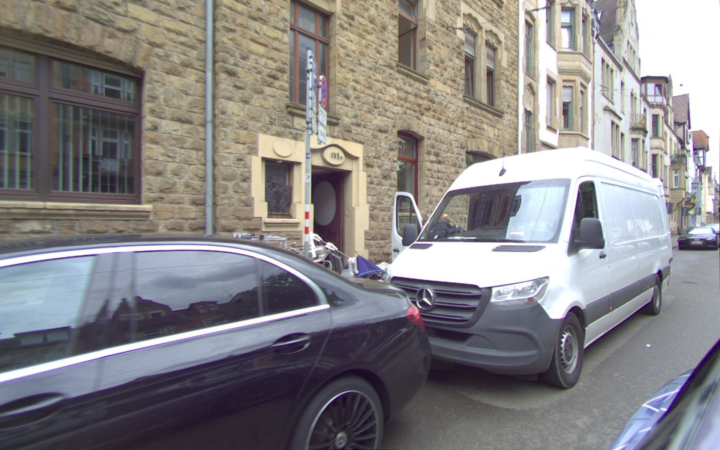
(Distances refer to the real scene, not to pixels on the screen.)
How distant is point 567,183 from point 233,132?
4.84 metres

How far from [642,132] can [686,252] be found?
11.9 meters

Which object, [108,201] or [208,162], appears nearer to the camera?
[108,201]

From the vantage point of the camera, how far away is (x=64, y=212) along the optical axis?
15.4 feet

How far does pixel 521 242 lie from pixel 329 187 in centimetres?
558

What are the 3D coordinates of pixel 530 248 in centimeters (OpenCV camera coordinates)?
(168, 26, 357)

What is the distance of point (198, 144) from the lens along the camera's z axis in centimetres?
583

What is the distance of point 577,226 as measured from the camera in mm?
3792

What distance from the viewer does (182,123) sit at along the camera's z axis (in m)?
5.70

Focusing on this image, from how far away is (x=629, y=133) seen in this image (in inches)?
1056

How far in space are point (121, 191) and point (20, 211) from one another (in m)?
1.18

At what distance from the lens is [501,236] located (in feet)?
13.1

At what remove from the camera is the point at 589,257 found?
3952 mm

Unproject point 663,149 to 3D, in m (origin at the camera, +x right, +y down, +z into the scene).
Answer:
(28.02, -6.23, 33.83)

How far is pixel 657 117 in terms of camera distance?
33780 millimetres

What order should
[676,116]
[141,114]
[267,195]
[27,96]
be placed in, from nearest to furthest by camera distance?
[27,96], [141,114], [267,195], [676,116]

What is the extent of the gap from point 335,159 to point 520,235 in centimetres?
448

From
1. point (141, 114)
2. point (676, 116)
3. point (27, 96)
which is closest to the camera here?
point (27, 96)

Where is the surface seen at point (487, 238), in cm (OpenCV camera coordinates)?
(141, 19, 397)

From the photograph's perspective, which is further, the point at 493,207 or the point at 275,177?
the point at 275,177

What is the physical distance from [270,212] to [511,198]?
13.2 feet

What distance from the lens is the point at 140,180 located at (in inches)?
217

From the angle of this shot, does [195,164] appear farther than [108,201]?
Yes
